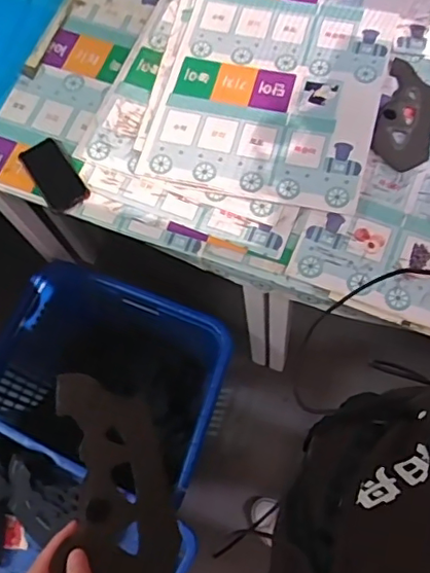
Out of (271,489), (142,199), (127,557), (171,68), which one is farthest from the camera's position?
(271,489)

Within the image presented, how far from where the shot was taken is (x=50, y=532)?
3.665 ft

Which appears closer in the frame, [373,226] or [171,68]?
[373,226]

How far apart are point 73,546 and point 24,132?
32.75 inches

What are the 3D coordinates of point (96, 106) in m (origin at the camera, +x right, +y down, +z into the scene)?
(-0.222, -0.337, 1.116)

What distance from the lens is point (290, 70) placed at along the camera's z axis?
1121mm

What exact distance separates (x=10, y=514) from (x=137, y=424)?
802mm

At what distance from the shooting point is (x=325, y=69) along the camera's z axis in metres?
1.110

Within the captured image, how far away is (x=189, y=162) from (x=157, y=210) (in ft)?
0.359

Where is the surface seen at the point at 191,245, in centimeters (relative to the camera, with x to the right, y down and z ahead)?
(-3.8, -6.9, 98.8)

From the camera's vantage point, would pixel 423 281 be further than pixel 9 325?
No

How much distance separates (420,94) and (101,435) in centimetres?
90.4

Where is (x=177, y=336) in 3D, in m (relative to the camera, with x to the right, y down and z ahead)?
(-0.100, 0.138, 1.567)

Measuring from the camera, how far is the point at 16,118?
1.110m

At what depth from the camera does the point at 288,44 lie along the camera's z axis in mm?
1147

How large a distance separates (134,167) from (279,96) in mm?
303

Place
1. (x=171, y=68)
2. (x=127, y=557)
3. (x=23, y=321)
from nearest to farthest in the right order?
(x=127, y=557) < (x=171, y=68) < (x=23, y=321)

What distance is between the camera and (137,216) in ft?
3.336

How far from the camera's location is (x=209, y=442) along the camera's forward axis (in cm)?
162.1

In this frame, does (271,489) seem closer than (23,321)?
No

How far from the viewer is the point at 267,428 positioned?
1633 mm

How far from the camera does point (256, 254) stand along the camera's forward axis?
971 mm

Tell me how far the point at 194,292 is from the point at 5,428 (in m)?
0.764
